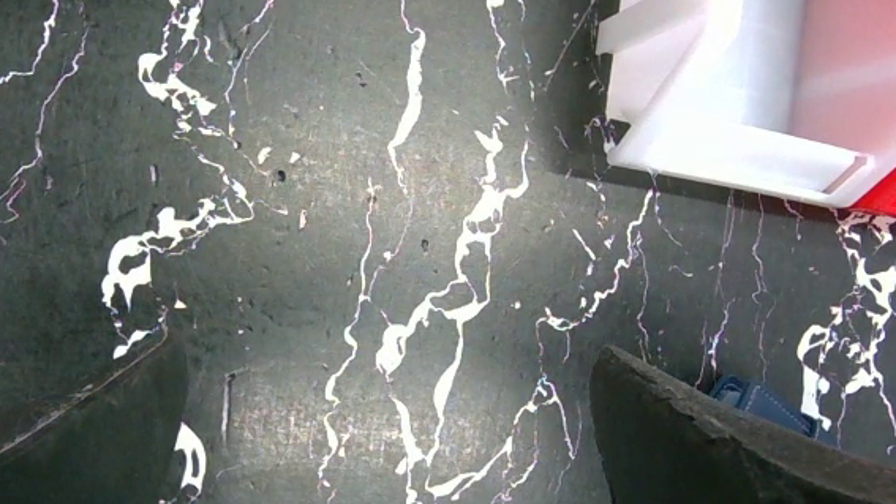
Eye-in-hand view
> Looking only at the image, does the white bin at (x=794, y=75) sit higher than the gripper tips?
Yes.
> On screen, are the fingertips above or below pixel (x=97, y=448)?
In the photo, the fingertips are above pixel (x=97, y=448).
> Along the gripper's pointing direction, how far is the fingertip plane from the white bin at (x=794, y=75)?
Roughly 0.198 m.
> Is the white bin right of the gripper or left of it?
My answer: right.
